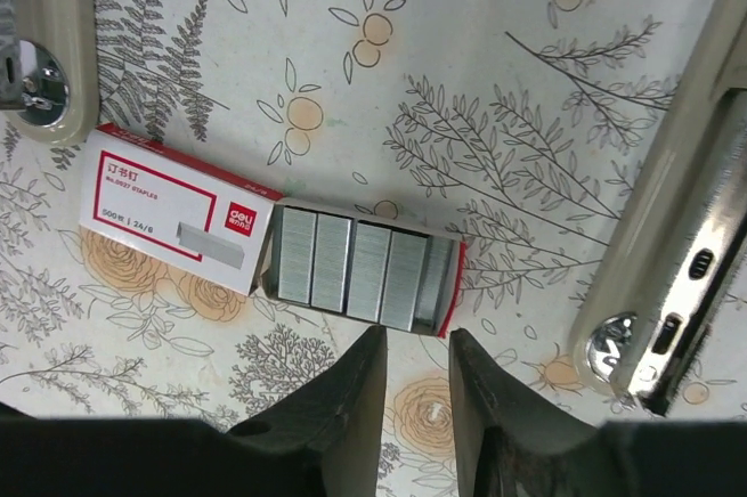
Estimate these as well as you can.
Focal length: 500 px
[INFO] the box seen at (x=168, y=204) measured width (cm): 4
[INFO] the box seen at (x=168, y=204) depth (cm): 17
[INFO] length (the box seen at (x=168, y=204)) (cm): 7
